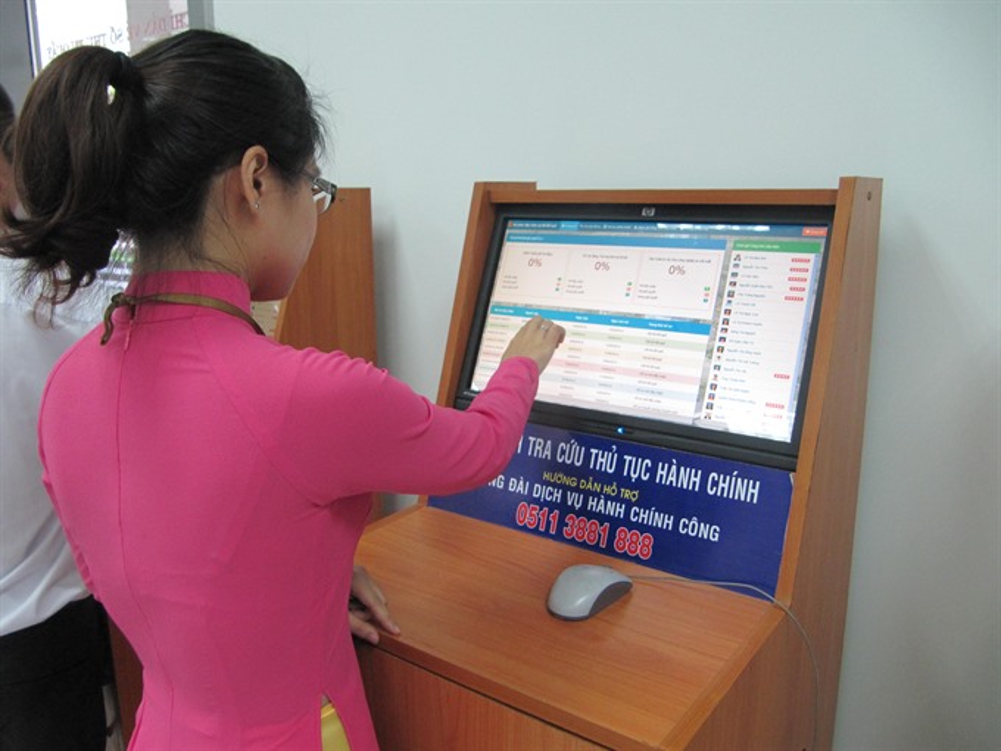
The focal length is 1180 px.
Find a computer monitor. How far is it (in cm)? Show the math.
Position in the image: (660, 321)
Endpoints: (477, 298), (813, 339)
Size in the image = sqrt((813 - 477)^2 + (339 - 298)^2) = 338 px
Actual size: about 46.2 cm
Distance from the camera = focal length * actual size / size in the image = 1180 * 46.2 / 338 = 161.3 cm
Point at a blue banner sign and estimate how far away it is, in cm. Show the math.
Position in the image: (641, 504)
Endpoints: (432, 498), (785, 530)
Size in the image = sqrt((785 - 432)^2 + (530 - 498)^2) = 354 px
Actual size: about 47.8 cm
Distance from the camera = focal length * actual size / size in the image = 1180 * 47.8 / 354 = 159.3 cm
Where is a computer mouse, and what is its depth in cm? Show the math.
Position in the image: (586, 591)
Endpoints: (546, 604), (629, 577)
Size in the image = sqrt((629 - 546)^2 + (604 - 577)^2) = 87 px
Actual size: about 10.6 cm
Distance from the camera = focal length * actual size / size in the image = 1180 * 10.6 / 87 = 143.8 cm
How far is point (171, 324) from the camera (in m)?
1.182
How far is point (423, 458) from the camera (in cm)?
122.2
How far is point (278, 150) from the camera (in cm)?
120.7
